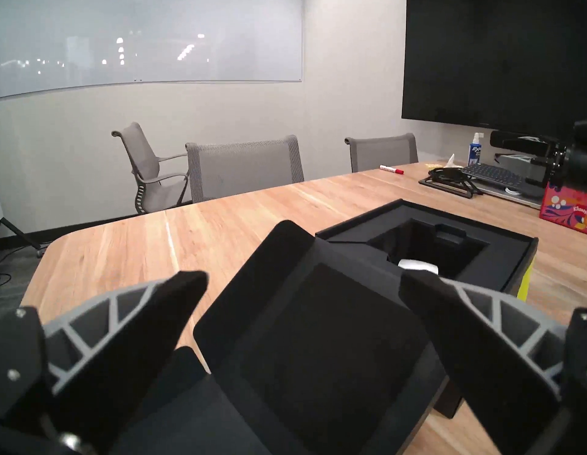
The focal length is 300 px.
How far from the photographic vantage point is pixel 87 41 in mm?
1888

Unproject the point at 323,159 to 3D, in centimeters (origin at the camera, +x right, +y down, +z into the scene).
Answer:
(28.8, -64.4, 279.5)

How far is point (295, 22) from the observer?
98.46 inches

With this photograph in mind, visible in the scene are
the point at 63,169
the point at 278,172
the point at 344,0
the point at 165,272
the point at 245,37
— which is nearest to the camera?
the point at 165,272

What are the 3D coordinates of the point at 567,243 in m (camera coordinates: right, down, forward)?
(0.686, 0.053, 0.636)

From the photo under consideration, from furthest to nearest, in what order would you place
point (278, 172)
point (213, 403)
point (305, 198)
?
point (278, 172) > point (305, 198) > point (213, 403)

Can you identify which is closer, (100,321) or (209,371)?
(100,321)

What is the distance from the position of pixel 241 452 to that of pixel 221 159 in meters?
0.979

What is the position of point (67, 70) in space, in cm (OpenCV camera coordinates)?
(-172.3, -114.8, 191.1)

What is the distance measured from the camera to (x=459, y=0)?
43.83 inches

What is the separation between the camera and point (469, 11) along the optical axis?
3.591 feet

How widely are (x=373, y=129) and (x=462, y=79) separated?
874 mm

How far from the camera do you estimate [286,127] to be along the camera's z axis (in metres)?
2.853

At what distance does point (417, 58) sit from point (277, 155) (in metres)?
0.978

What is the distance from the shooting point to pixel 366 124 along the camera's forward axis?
6.990 feet

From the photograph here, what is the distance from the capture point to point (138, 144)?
5.503ft

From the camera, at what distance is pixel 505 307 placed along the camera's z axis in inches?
2.96

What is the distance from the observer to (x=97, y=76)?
2.023 metres

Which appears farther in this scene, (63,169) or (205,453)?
(63,169)

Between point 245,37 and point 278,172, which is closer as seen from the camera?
point 278,172

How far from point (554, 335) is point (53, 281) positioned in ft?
2.486

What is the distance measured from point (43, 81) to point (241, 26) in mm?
1656

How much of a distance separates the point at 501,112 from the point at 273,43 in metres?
2.120
